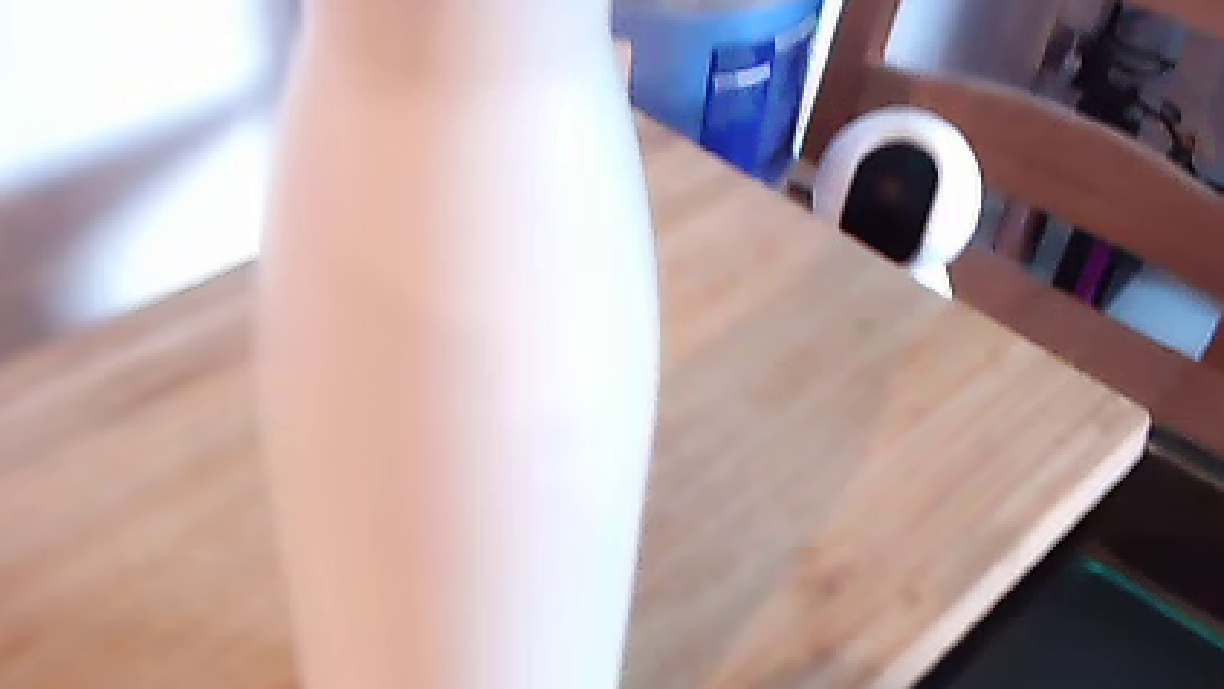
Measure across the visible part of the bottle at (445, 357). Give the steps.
Real size ≈ 6.4 cm
Endpoints: (256, 357), (658, 357)
Size in the image = 658 - 256 = 402 px
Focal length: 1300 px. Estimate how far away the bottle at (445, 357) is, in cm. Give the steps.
Depth = focal length · real size / size in the image = 1300 · 6.4 / 402 = 20.7 cm
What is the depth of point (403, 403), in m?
0.195
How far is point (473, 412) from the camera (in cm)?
19.7
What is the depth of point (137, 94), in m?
0.545
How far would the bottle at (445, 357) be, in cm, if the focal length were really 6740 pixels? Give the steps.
Depth = focal length · real size / size in the image = 6740 · 6.4 / 402 = 107.3 cm
